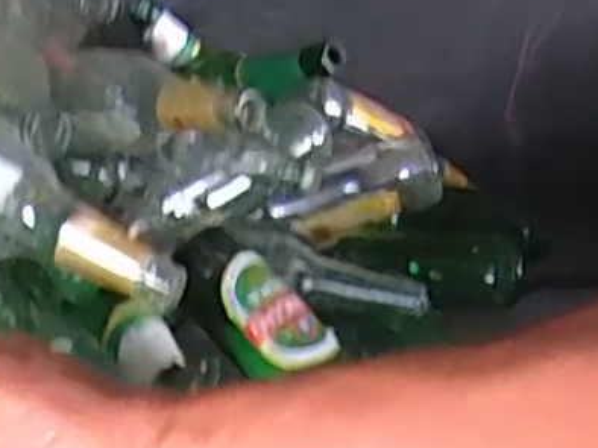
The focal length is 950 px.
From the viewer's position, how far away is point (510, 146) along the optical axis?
1162 mm

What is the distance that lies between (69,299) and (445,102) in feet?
2.199

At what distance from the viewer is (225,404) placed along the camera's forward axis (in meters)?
0.324

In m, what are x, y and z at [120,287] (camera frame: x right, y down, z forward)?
(-0.101, 0.036, 0.532)

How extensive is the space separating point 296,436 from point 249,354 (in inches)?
14.84

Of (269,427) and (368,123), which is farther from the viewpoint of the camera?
(368,123)

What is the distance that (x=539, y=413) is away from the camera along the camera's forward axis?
0.321 meters

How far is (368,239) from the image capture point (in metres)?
0.849

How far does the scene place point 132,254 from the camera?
1.733ft

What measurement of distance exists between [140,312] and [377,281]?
270 mm

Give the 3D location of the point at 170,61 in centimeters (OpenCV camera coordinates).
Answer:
(-11.9, -15.1, 87.2)

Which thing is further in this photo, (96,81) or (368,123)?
(368,123)

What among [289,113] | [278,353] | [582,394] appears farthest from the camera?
[289,113]

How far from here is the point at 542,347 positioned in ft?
1.088

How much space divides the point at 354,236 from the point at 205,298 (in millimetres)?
208

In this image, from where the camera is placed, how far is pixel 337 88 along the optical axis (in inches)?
35.58

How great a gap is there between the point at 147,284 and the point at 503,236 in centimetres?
45.4

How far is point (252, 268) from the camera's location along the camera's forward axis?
69.5cm

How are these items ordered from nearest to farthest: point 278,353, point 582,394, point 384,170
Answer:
point 582,394 < point 278,353 < point 384,170

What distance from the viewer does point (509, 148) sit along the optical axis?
1163 mm

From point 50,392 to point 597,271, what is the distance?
71.7cm

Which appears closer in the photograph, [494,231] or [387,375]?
[387,375]

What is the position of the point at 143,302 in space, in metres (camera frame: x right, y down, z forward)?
(-0.088, 0.045, 0.534)
